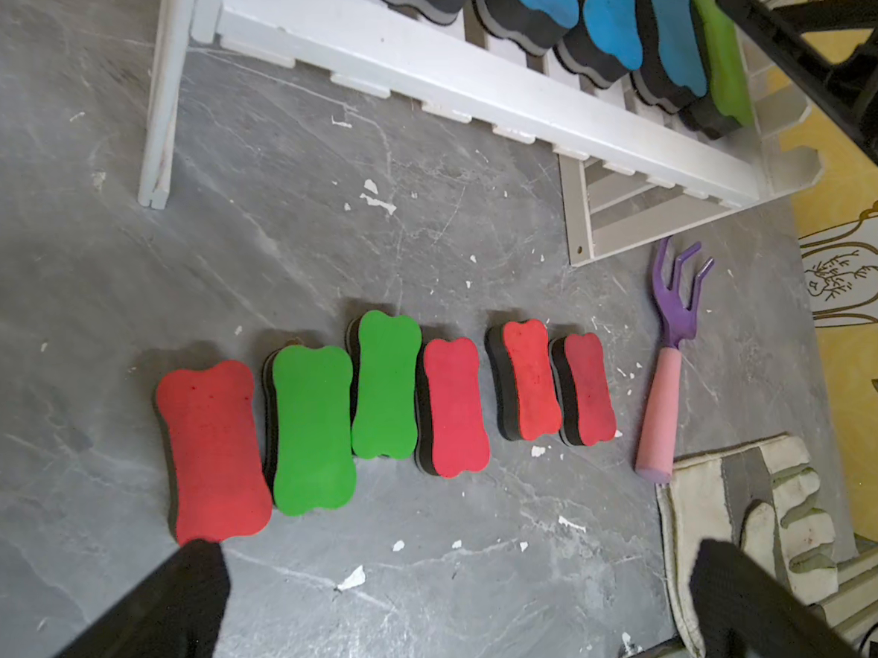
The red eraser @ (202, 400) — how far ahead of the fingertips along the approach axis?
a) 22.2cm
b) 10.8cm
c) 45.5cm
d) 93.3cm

b

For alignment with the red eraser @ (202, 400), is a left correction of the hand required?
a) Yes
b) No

a

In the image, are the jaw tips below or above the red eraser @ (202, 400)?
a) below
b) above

a

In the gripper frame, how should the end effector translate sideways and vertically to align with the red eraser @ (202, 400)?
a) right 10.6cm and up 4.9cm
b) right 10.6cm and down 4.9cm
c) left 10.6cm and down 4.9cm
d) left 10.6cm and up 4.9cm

c

